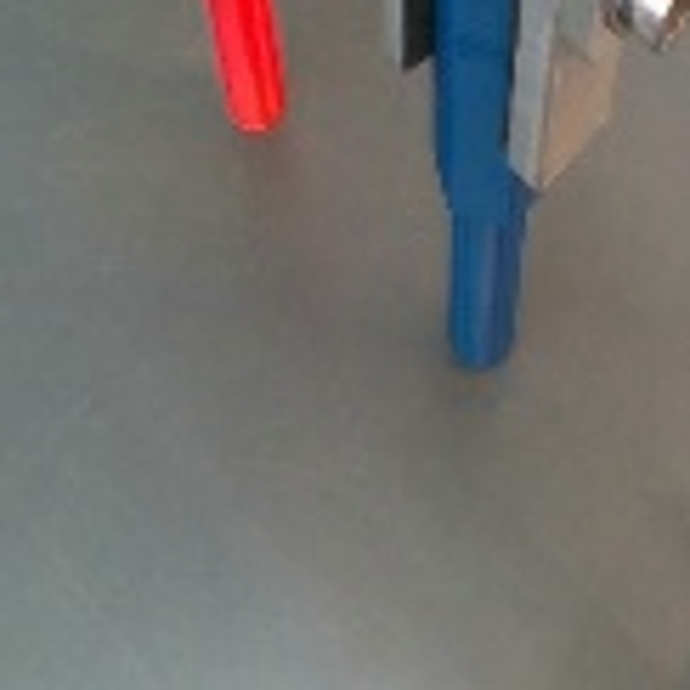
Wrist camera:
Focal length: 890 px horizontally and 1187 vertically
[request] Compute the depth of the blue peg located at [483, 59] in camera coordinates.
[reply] 0.137 m.
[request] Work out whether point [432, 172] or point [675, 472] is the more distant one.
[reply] Point [432, 172].
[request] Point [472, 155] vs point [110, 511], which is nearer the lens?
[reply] Point [472, 155].
